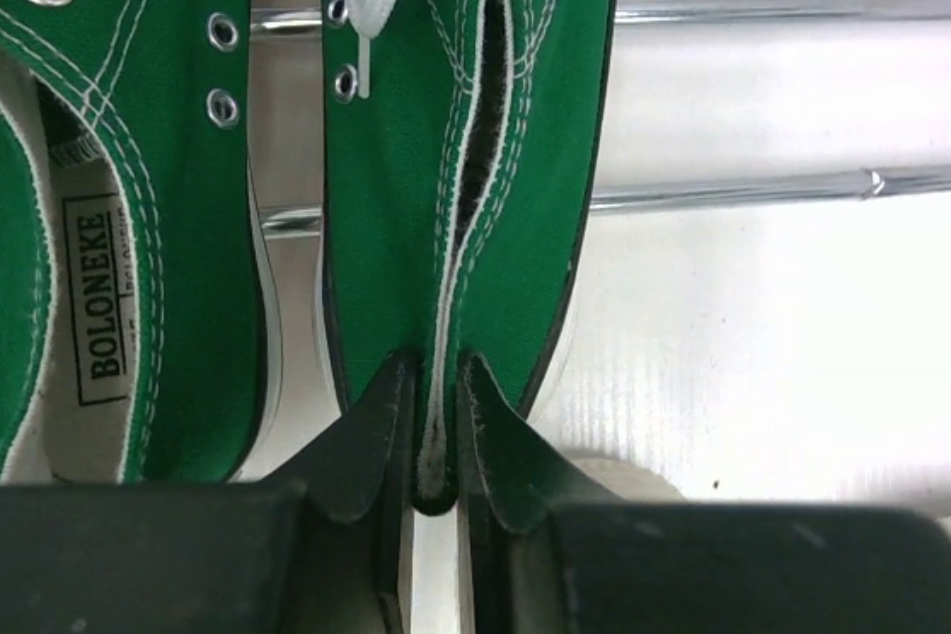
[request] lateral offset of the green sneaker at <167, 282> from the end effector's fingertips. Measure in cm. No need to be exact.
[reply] 6cm to the left
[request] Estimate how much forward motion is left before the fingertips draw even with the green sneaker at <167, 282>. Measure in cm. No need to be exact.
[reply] Roughly 1cm
